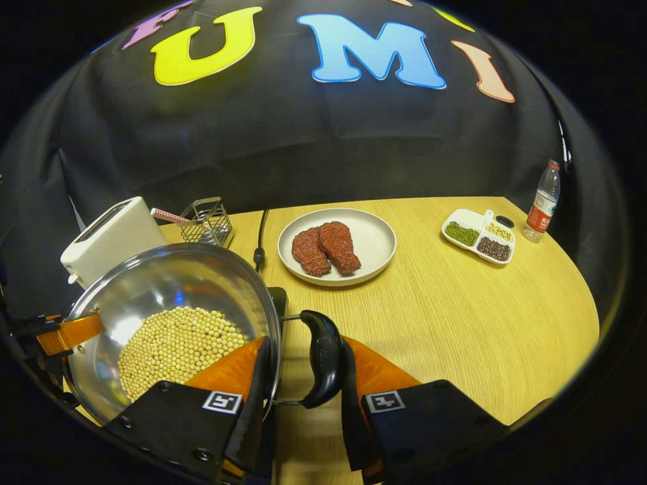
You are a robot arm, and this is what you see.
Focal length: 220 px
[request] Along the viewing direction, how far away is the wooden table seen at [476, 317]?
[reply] Approximately 23.1 cm
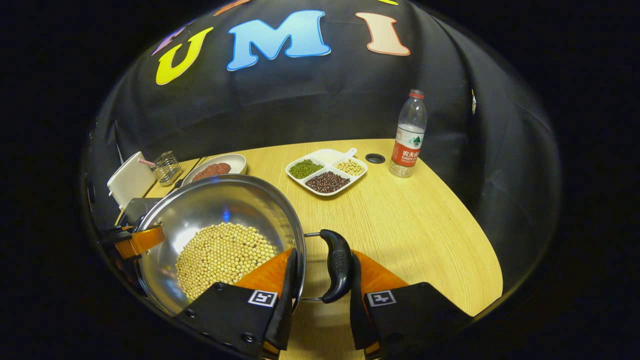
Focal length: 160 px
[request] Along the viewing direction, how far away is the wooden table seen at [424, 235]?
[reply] Approximately 20.8 cm
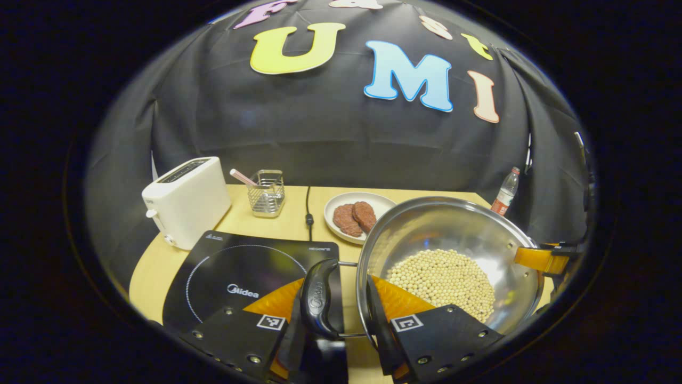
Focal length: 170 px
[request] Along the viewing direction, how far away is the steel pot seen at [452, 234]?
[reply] Approximately 21.7 cm
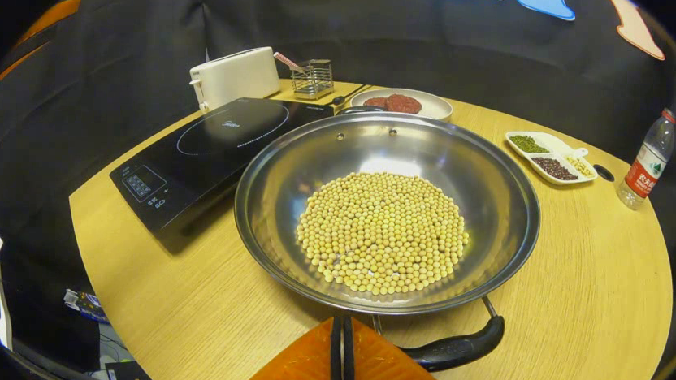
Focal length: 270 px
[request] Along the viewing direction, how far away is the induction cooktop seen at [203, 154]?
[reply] Approximately 32.1 cm
